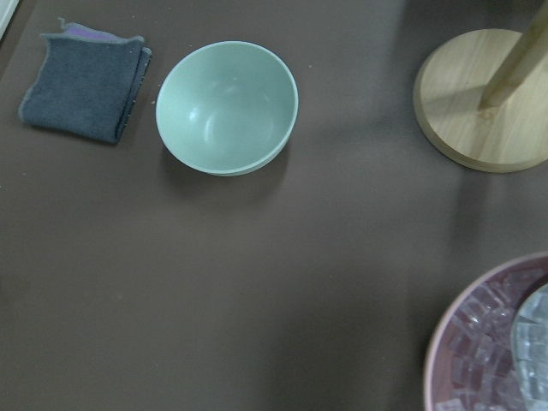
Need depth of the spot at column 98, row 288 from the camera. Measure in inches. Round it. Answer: 16 inches
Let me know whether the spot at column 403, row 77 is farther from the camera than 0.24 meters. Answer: yep
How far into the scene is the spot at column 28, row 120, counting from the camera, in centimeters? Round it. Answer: 44 centimeters
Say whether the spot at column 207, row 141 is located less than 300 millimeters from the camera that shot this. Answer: nope
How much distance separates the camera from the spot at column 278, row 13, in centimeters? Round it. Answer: 45 centimeters
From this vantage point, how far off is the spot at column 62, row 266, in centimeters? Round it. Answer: 41 centimeters
